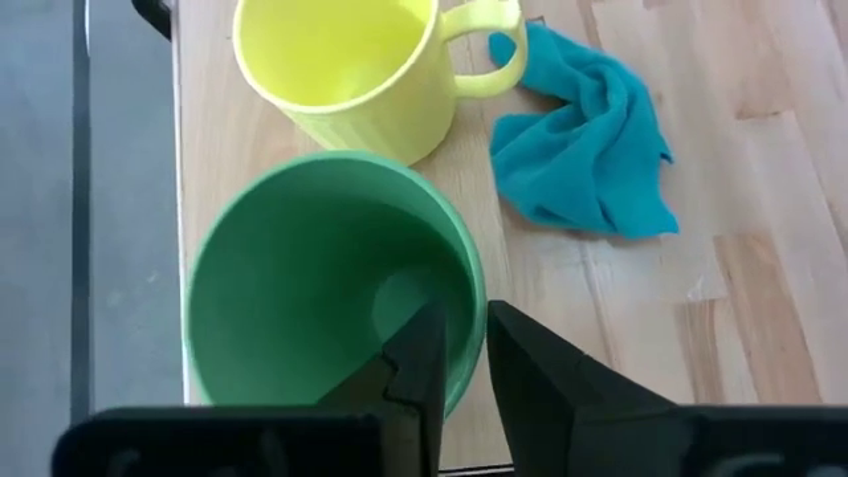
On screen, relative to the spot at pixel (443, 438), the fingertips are higher.
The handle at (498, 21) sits 5 inches from the gripper's fingertips.
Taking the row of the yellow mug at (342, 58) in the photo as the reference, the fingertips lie below it.
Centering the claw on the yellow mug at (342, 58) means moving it 2 inches to the left and 3 inches up.
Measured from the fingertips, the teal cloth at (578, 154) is 9 inches away.
